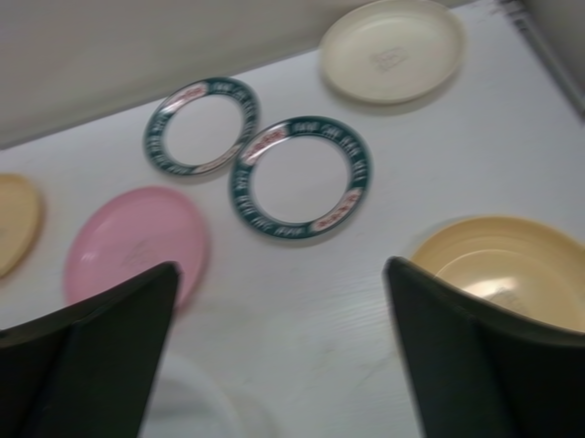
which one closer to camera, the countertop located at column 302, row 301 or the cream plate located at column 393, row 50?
the countertop
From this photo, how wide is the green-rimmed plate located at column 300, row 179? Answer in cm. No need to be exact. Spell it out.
eighteen centimetres
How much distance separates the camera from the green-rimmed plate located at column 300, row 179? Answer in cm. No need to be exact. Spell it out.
forty-seven centimetres
